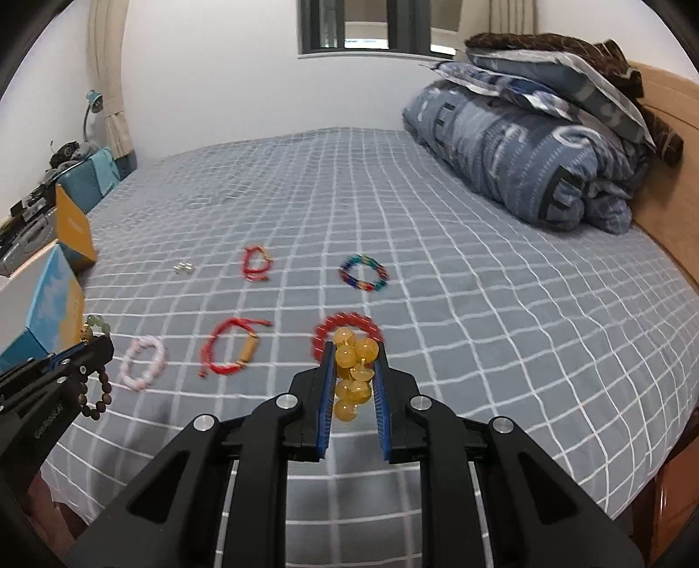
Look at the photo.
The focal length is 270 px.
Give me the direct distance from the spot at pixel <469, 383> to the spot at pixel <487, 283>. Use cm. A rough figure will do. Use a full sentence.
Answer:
The distance of the spot at pixel <469, 383> from the spot at pixel <487, 283> is about 15 centimetres.
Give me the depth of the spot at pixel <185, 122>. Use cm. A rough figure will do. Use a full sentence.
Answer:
The distance from the camera to the spot at pixel <185, 122> is 92 centimetres.
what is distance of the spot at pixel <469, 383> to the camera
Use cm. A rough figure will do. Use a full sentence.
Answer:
The z-distance from the camera to the spot at pixel <469, 383> is 22 centimetres.
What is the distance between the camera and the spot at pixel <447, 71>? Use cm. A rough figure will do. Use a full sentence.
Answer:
Measured from the camera, the spot at pixel <447, 71> is 66 centimetres away.
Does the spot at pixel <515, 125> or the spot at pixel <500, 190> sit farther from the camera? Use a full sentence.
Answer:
Of the spot at pixel <515, 125> and the spot at pixel <500, 190>, the one with the larger depth is the spot at pixel <500, 190>.
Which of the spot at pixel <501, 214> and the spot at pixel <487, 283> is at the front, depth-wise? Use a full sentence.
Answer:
Out of the spot at pixel <501, 214> and the spot at pixel <487, 283>, closest to the camera is the spot at pixel <487, 283>.
